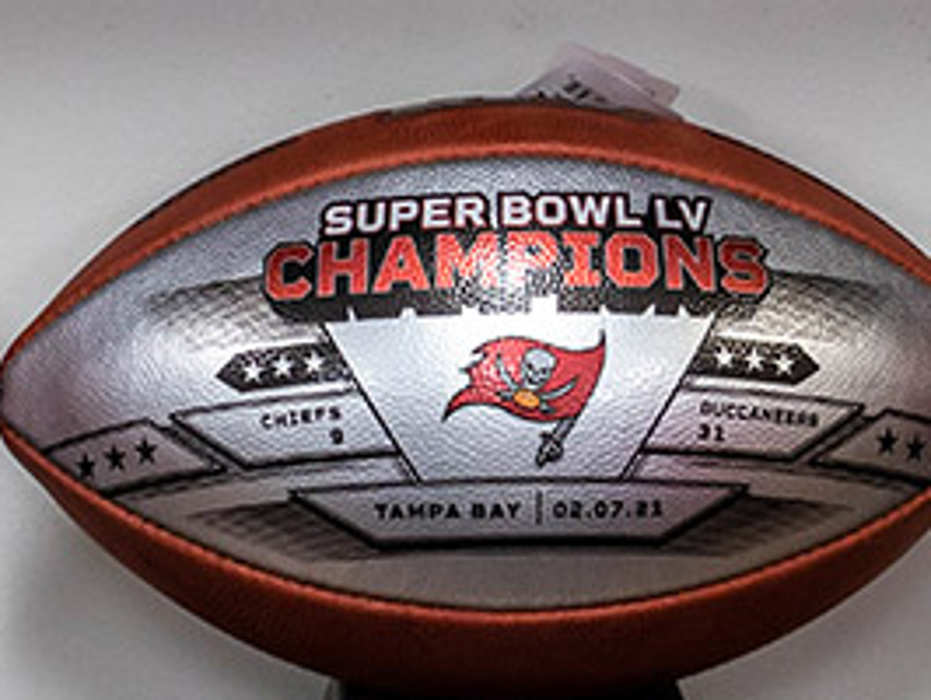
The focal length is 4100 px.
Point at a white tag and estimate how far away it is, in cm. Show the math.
Position in the image: (603, 82)
Opposite edges: (540, 75), (677, 96)
Apparent size = √((677 - 540)² + (96 - 75)²) = 139 px
True size ≈ 4.0 cm
Distance = focal length · true size / apparent size = 4100 · 4.0 / 139 = 118.0 cm
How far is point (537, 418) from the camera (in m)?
1.092
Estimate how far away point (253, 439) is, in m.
1.100
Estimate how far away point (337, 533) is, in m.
1.098
